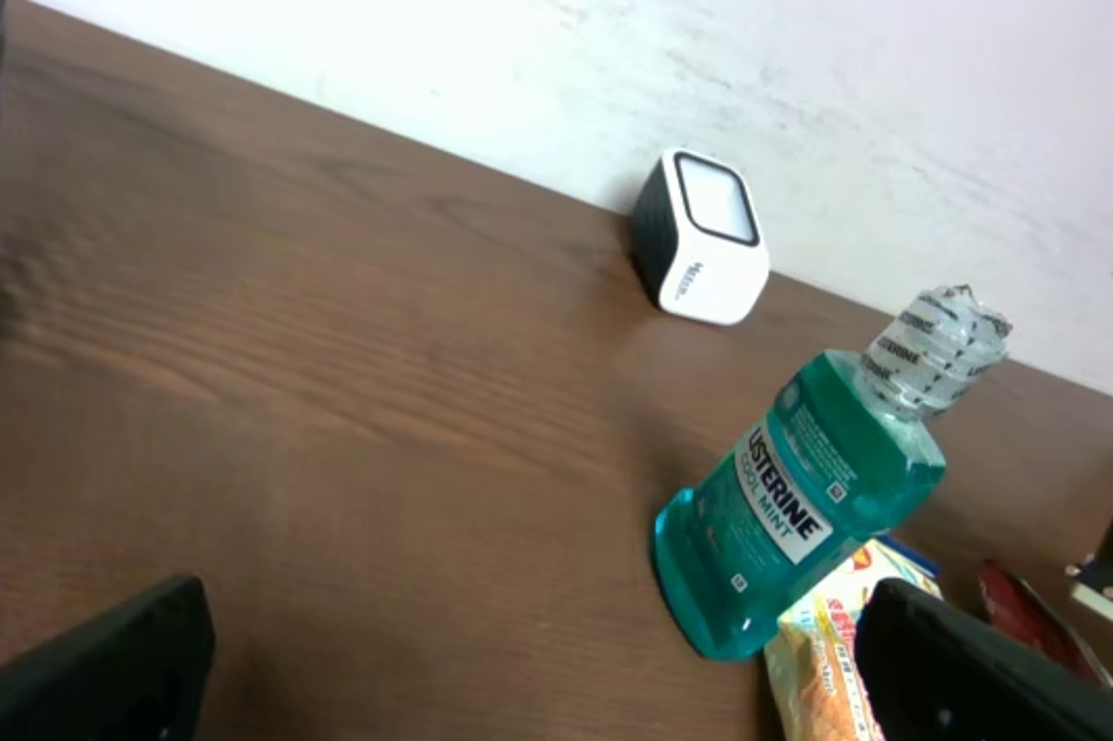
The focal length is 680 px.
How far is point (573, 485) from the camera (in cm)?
34.9
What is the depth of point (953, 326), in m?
0.213
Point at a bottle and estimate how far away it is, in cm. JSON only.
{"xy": [830, 470], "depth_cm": 24.4}
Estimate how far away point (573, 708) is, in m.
0.259
